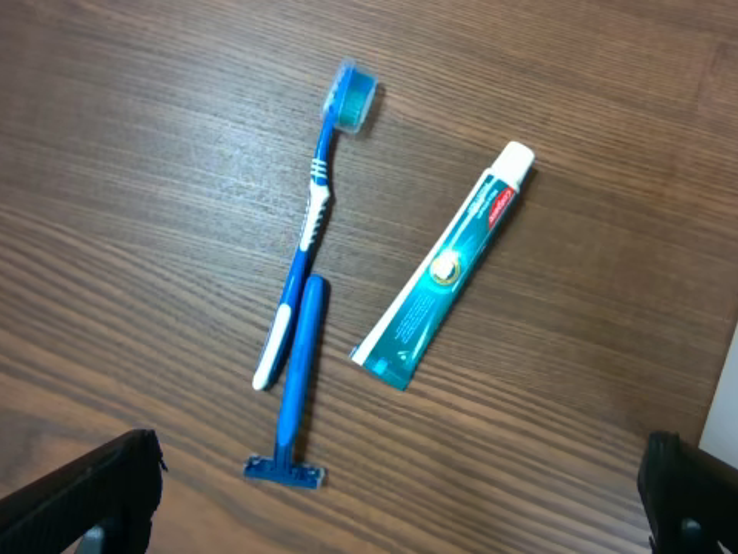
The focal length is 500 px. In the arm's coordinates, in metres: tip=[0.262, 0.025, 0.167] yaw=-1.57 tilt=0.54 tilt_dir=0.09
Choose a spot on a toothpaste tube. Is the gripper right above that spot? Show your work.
Toothpaste tube: pixel (394, 345)
Spot straight below the gripper: (419, 366)
Offset right in the picture ≈ -0.014 m
Offset up in the picture ≈ 0.012 m
Picture right, in the arm's axes = (cos(yaw), sin(yaw)) = (cos(-1.57), sin(-1.57)) = (0.001, -1.000)
Picture up, in the arm's axes = (-sin(yaw), cos(yaw)) = (1.000, 0.001)
Move = offset right · picture right + offset up · picture up = -0.014 · (0.001, -1.000) + 0.012 · (1.000, 0.001) = (0.012, 0.014) m
Target = tip + move = (0.262, 0.025) + (0.012, 0.014) = (0.274, 0.039) m
Length of the move = √(0.012² + 0.014²) = 0.018 m
Lined up (within 0.02 m)? 0.018 < 0.02, so yes
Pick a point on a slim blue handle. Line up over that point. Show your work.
Slim blue handle: pixel (315, 290)
Spot straight below the gripper: (419, 366)
Offset right in the picture ≈ -0.056 m
Offset up in the picture ≈ 0.041 m
Picture right, in the arm's axes = (cos(yaw), sin(yaw)) = (cos(-1.57), sin(-1.57)) = (0.001, -1.000)
Picture up, in the arm's axes = (-sin(yaw), cos(yaw)) = (1.000, 0.001)
Move = offset right · picture right + offset up · picture up = -0.056 · (0.001, -1.000) + 0.041 · (1.000, 0.001) = (0.041, 0.056) m
Target = tip + move = (0.262, 0.025) + (0.041, 0.056) = (0.303, 0.081) m
Length of the move = √(0.041² + 0.056²) = 0.069 m
Lined up to begin with (within 0.02 m)? 0.069 ≥ 0.02, so no
